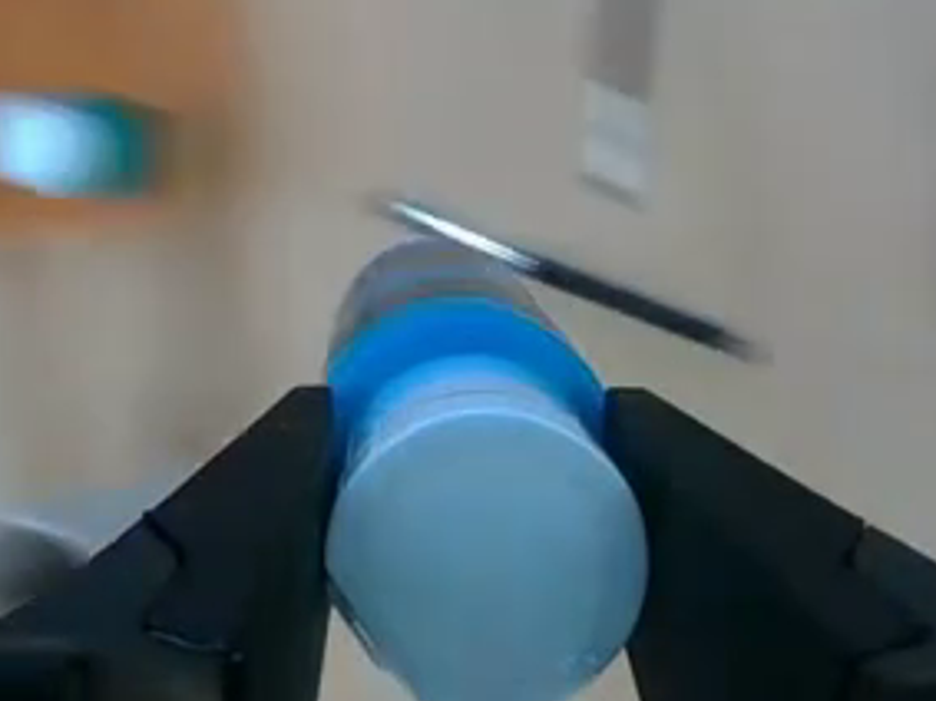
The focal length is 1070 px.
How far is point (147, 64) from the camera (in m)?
0.426
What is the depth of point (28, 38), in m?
0.444
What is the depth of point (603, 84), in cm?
36.4
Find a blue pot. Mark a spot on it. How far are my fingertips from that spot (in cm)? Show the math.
Where the fingertips would meet: at (462, 436), depth ≈ 11.0 cm
Blue pot: at (477, 494), depth ≈ 8.9 cm
Ahead = object depth − fingertip depth = 8.9 − 11.0 = -2.1 cm
Right of the fingertips ≈ -0.1 cm
Down from the fingertips ≈ 0.1 cm
Distance = √(ahead² + right² + down²) = √((-2.1)² + (-0.1)² + 0.1²) = 2.1 cm
